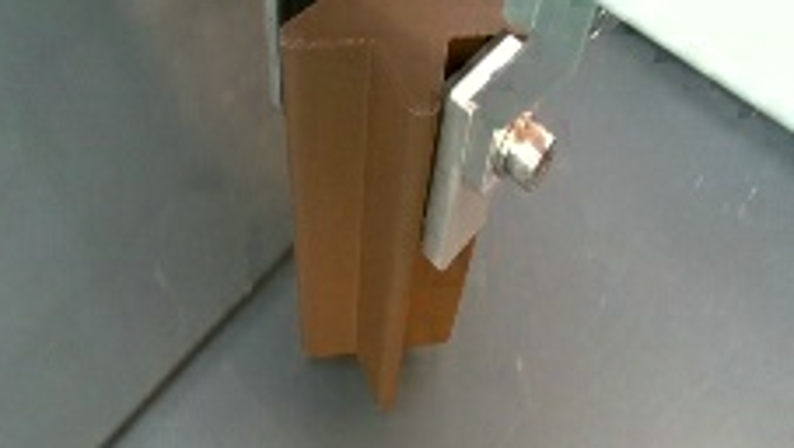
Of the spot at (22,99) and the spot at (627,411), the spot at (22,99) is higher.
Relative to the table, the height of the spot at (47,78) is 7 cm.
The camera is 19 cm above the table.
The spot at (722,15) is 15 cm above the table.
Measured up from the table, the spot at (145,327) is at 2 cm.
